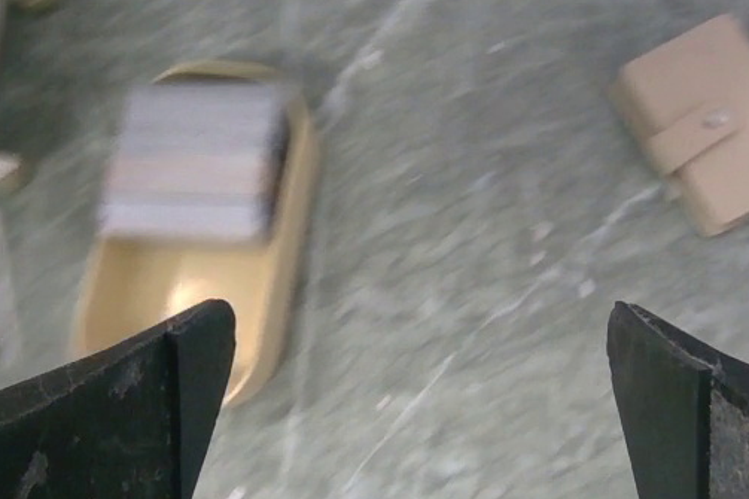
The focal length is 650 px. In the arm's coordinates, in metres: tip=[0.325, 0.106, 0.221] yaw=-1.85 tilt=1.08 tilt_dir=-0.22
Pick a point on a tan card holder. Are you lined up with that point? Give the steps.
Tan card holder: at (718, 124)
Spot straight below the gripper: (474, 351)
Error right in the image ≈ 0.134 m
Error up in the image ≈ 0.121 m
Image right, in the arm's axes = (cos(yaw), sin(yaw)) = (cos(-1.85), sin(-1.85)) = (-0.276, -0.961)
Image up, in the arm's axes = (-sin(yaw), cos(yaw)) = (0.961, -0.276)
Move = error right × image right + error up × image up = 0.134 × (-0.276, -0.961) + 0.121 × (0.961, -0.276) = (0.079, -0.162) m
Goal = tip + move = (0.325, 0.106) + (0.079, -0.162) = (0.404, -0.056) m
Distance to move = √(0.079² + (-0.162)²) = 0.180 m
Lined up (within 0.02 m)? 0.180 ≥ 0.02, so no
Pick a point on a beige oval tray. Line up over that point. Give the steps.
Beige oval tray: at (149, 276)
Spot straight below the gripper: (474, 351)
Error right in the image ≈ -0.188 m
Error up in the image ≈ 0.042 m
Image right, in the arm's axes = (cos(yaw), sin(yaw)) = (cos(-1.85), sin(-1.85)) = (-0.276, -0.961)
Image up, in the arm's axes = (-sin(yaw), cos(yaw)) = (0.961, -0.276)
Move = error right × image right + error up × image up = -0.188 × (-0.276, -0.961) + 0.042 × (0.961, -0.276) = (0.092, 0.169) m
Goal = tip + move = (0.325, 0.106) + (0.092, 0.169) = (0.417, 0.275) m
Distance to move = √(0.092² + 0.169²) = 0.192 m
Lined up to begin with (within 0.02 m)? 0.192 ≥ 0.02, so no
